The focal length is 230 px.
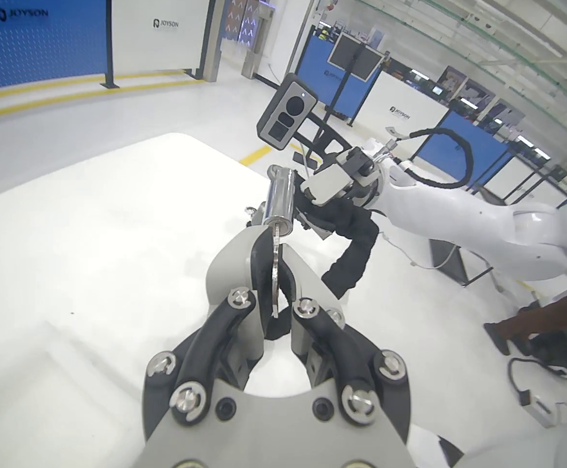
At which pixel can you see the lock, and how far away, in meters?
(278, 196), 0.148 meters

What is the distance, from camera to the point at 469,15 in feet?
12.14

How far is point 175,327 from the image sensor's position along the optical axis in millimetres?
298

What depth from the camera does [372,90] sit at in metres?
3.59

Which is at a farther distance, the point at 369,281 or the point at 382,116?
the point at 382,116

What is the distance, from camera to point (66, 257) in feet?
0.99

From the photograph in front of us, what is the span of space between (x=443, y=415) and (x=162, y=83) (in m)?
3.84

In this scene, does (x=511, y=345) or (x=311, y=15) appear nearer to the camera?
(x=511, y=345)

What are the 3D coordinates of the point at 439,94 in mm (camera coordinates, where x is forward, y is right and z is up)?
(4440, 2972, 2673)

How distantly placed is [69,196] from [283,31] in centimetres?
429.6

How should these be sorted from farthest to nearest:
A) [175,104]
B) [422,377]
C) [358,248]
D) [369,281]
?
[175,104] → [369,281] → [422,377] → [358,248]

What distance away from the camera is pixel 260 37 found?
3.54 metres

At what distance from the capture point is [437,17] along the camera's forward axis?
3970 mm

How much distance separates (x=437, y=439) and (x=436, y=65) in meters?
5.85

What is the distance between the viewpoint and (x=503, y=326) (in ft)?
5.65

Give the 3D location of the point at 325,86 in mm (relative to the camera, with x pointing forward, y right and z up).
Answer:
(3818, 682, 2382)

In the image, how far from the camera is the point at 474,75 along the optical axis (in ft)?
13.82

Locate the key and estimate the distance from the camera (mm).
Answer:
(275, 279), 111 mm

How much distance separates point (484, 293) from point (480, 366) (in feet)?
2.88

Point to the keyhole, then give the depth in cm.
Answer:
(278, 226), 14.2 cm
